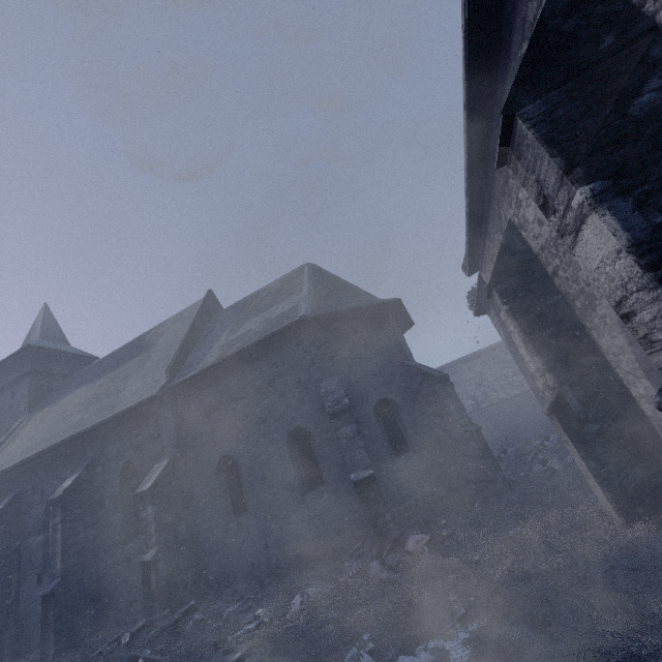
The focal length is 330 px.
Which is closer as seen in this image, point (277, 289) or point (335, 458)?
point (335, 458)

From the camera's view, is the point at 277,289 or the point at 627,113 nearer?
the point at 627,113

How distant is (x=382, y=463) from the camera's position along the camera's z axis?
32.7 ft

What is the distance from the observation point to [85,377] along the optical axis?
1950cm

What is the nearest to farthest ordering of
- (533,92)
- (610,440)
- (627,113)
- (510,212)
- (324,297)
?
(627,113)
(533,92)
(610,440)
(510,212)
(324,297)

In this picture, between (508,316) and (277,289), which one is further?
(277,289)

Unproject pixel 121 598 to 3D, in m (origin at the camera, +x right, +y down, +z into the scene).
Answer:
(-7.04, 8.99, 11.12)

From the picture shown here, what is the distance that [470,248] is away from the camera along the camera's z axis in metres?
9.61

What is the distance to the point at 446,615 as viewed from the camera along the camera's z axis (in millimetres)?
4805

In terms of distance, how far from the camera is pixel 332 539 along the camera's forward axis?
9.46m

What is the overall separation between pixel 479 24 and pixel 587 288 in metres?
3.98

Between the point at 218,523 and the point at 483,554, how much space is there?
27.0ft

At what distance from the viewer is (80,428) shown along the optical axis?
13625 mm

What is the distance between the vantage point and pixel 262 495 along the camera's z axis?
10.5 m

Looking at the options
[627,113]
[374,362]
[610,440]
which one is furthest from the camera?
[374,362]

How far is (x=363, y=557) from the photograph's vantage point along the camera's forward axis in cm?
820

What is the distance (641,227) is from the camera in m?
2.29

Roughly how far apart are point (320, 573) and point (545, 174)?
9595 millimetres

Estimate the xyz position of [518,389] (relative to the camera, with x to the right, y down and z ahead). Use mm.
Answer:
(18256, 5683, 32188)

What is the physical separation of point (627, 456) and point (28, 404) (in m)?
26.9

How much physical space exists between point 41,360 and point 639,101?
27.9 metres

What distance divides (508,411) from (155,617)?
31.7 meters

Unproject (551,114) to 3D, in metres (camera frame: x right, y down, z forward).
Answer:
(1.78, -1.75, 2.67)
